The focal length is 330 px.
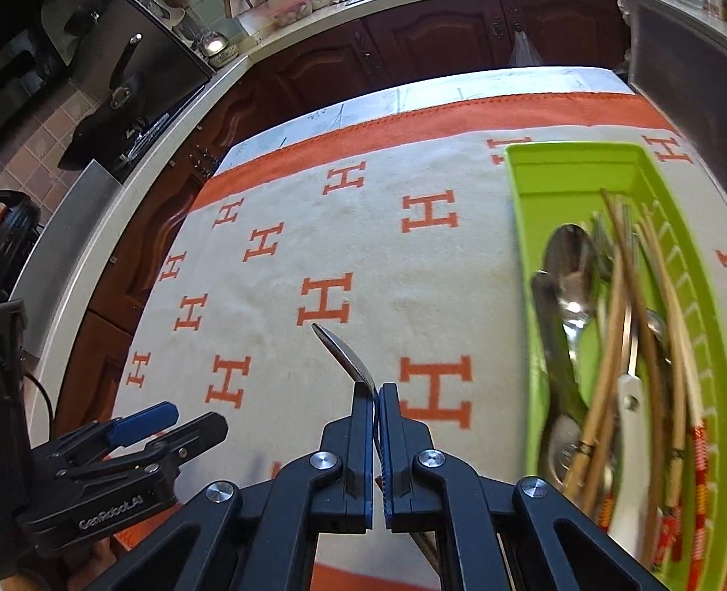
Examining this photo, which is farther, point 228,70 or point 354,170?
point 228,70

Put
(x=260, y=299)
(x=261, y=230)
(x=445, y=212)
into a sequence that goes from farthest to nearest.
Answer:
(x=261, y=230) → (x=260, y=299) → (x=445, y=212)

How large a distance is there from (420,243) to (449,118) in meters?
0.18

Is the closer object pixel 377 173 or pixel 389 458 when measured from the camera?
pixel 389 458

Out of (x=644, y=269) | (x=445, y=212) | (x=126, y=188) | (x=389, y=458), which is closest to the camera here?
(x=389, y=458)

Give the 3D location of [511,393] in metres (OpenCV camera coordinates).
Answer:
(0.085, 0.056, 0.171)

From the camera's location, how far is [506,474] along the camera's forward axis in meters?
0.15

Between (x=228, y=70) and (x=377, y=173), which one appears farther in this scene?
(x=228, y=70)

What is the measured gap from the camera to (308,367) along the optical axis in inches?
9.29

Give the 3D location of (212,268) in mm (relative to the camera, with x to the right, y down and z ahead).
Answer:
(-174, -33, 355)

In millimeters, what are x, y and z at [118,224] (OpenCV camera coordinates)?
(-411, -125, 436)

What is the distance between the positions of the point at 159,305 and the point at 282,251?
0.667 feet

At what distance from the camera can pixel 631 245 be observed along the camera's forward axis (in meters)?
0.16

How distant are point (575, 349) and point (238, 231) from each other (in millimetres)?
362

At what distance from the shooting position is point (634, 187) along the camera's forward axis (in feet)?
0.61

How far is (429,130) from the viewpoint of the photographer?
0.33 metres

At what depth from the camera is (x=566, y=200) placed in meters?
0.22

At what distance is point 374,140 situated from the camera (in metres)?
0.36

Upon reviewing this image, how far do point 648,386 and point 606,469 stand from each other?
6.1 cm

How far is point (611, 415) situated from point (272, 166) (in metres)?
0.46

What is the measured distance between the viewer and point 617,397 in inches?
4.83

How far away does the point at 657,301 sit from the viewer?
0.15 meters

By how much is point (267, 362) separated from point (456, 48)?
0.92 meters
